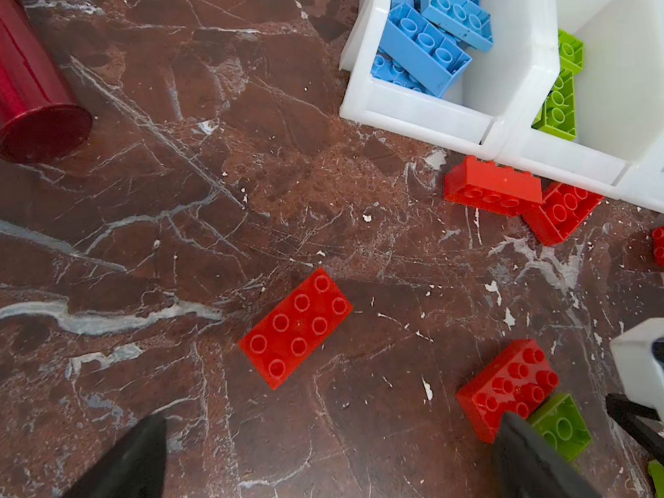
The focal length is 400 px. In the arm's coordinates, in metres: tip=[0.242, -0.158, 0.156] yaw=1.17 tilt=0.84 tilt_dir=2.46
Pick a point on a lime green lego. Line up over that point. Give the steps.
Lime green lego: at (557, 115)
Where the gripper would land: (249, 393)
Error right in the image ~ 0.242 m
Error up in the image ~ 0.198 m
Image right, in the arm's axes = (cos(yaw), sin(yaw)) = (cos(1.17), sin(1.17)) = (0.390, 0.921)
Image up, in the arm's axes = (-sin(yaw), cos(yaw)) = (-0.921, 0.390)
Move = error right * image right + error up * image up = 0.242 * (0.390, 0.921) + 0.198 * (-0.921, 0.390) = (-0.088, 0.300) m
Goal = tip + move = (0.242, -0.158) + (-0.088, 0.300) = (0.154, 0.142) m
Length of the move = sqrt((-0.088)**2 + 0.300**2) = 0.313 m
Lined up before moving (within 0.02 m)? 0.313 >= 0.02, so no
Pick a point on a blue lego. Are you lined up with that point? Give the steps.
Blue lego: at (412, 42)
Where the gripper would land: (249, 393)
Error right in the image ~ 0.089 m
Error up in the image ~ 0.206 m
Image right, in the arm's axes = (cos(yaw), sin(yaw)) = (cos(1.17), sin(1.17)) = (0.390, 0.921)
Image up, in the arm's axes = (-sin(yaw), cos(yaw)) = (-0.921, 0.390)
Move = error right * image right + error up * image up = 0.089 * (0.390, 0.921) + 0.206 * (-0.921, 0.390) = (-0.155, 0.162) m
Goal = tip + move = (0.242, -0.158) + (-0.155, 0.162) = (0.087, 0.004) m
Length of the move = sqrt((-0.155)**2 + 0.162**2) = 0.224 m
Lined up (within 0.02 m)? 0.224 >= 0.02, so no
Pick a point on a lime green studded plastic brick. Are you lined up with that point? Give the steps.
Lime green studded plastic brick: at (557, 421)
Where the gripper would land: (249, 393)
Error right in the image ~ 0.203 m
Error up in the image ~ -0.020 m
Image right, in the arm's axes = (cos(yaw), sin(yaw)) = (cos(1.17), sin(1.17)) = (0.390, 0.921)
Image up, in the arm's axes = (-sin(yaw), cos(yaw)) = (-0.921, 0.390)
Move = error right * image right + error up * image up = 0.203 * (0.390, 0.921) + (-0.020) * (-0.921, 0.390) = (0.098, 0.179) m
Goal = tip + move = (0.242, -0.158) + (0.098, 0.179) = (0.340, 0.021) m
Length of the move = sqrt(0.098**2 + 0.179**2) = 0.204 m
Lined up (within 0.02 m)? 0.204 >= 0.02, so no
